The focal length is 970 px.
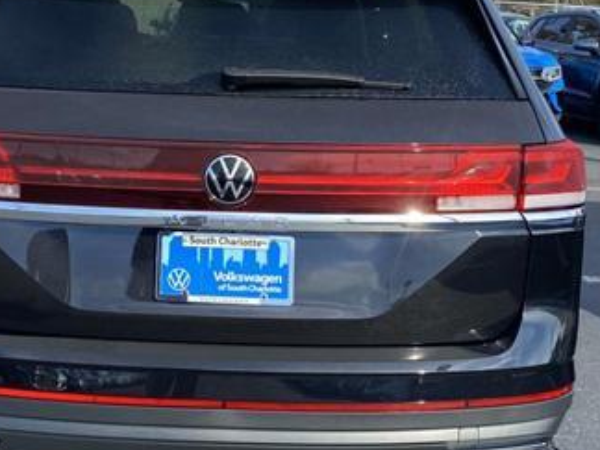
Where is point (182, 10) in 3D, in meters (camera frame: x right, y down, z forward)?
(-0.33, -0.61, 2.72)

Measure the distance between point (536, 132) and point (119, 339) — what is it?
1.22 meters

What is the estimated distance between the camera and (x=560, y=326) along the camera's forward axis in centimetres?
270

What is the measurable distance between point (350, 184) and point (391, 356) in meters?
0.46

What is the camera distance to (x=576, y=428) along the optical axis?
4132 millimetres

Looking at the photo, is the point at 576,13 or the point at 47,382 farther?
the point at 576,13

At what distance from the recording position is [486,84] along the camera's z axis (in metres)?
2.69

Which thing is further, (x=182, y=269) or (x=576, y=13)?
(x=576, y=13)

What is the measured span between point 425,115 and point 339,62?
290 millimetres

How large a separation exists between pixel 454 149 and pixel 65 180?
3.25ft

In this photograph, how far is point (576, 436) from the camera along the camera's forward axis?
160 inches

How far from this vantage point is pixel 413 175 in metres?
2.49

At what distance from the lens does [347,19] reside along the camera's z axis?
275cm

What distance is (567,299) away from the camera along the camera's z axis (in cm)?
270

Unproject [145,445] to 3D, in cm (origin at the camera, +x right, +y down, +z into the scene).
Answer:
(-40, 57, 250)

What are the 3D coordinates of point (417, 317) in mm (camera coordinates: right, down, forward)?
(299, 237, 2561)

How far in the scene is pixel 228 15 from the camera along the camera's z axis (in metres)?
2.71

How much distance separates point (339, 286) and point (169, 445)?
599 millimetres

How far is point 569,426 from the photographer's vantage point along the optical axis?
414cm

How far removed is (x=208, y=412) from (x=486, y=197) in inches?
35.4

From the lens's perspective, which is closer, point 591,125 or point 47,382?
point 47,382
